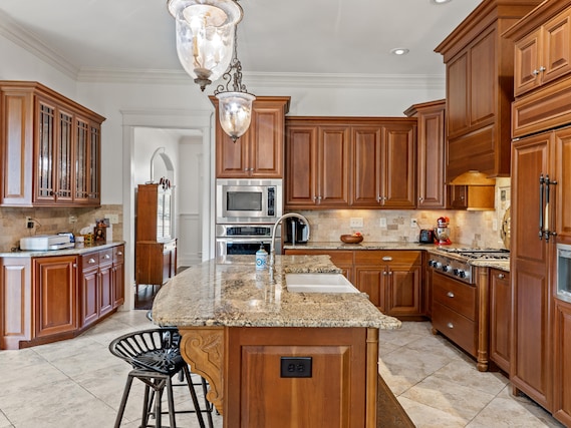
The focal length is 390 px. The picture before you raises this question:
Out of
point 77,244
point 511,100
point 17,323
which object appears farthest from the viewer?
point 77,244

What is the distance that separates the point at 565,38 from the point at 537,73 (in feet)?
0.84

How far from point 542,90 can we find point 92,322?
14.6 feet

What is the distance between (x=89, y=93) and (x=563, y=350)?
5409 millimetres

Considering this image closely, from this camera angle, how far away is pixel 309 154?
4767mm

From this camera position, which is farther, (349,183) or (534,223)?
(349,183)

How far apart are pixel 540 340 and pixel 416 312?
213cm

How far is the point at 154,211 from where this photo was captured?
20.5ft

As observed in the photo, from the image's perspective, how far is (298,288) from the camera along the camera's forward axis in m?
2.33

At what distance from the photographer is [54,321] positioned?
375 cm

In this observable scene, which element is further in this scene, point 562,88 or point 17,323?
point 17,323

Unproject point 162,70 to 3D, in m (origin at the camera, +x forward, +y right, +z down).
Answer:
(4.93, -1.54, -1.79)

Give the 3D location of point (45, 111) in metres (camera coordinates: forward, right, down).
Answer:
(3.80, -2.30, -0.98)

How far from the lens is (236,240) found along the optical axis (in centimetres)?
452

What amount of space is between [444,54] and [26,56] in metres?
4.19

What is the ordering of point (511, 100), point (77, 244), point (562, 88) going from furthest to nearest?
point (77, 244) > point (511, 100) > point (562, 88)

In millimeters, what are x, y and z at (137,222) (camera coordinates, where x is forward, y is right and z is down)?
(6268, -2335, 127)

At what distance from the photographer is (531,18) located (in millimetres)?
2449

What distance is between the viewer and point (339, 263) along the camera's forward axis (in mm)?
4428

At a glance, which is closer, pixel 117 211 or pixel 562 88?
pixel 562 88

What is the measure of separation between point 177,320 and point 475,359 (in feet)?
9.34

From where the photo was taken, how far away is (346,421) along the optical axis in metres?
1.55

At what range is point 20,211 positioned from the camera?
155 inches
